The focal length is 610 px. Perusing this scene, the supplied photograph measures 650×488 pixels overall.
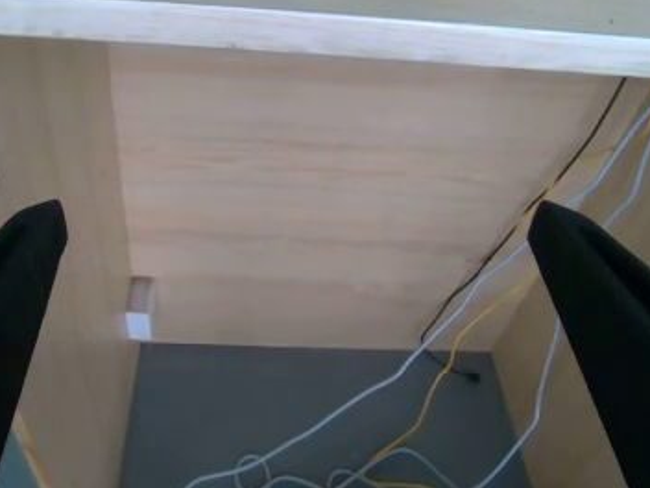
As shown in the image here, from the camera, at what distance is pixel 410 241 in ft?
3.52

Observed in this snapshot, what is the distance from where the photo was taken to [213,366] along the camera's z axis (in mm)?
1200

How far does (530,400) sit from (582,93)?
1.837 feet

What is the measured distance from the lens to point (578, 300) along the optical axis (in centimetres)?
12.3

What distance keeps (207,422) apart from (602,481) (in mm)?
653

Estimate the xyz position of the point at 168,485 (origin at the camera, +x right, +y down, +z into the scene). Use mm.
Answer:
(-275, 420, 1049)

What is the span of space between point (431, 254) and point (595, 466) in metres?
0.41

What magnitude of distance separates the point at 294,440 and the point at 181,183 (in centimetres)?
52.3

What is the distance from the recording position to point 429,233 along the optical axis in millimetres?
1063

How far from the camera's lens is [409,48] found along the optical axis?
220 millimetres

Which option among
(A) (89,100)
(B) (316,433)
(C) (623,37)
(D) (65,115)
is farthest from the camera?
(B) (316,433)

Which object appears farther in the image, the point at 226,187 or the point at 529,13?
the point at 226,187

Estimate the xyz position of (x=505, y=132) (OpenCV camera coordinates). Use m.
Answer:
(0.254, -0.161, 0.930)

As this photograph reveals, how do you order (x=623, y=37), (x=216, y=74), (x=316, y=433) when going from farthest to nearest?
1. (x=316, y=433)
2. (x=216, y=74)
3. (x=623, y=37)

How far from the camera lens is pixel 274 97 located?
33.26 inches

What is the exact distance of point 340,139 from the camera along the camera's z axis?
0.91 metres

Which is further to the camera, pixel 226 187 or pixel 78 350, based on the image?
pixel 226 187

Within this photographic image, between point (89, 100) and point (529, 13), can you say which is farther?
point (89, 100)

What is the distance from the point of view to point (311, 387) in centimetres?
120.6

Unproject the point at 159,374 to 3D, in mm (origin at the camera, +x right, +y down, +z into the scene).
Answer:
(-326, 255, 1172)

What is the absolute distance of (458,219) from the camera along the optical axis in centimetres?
104.5

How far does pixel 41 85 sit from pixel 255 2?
13.84 inches

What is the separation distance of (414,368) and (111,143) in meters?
0.75
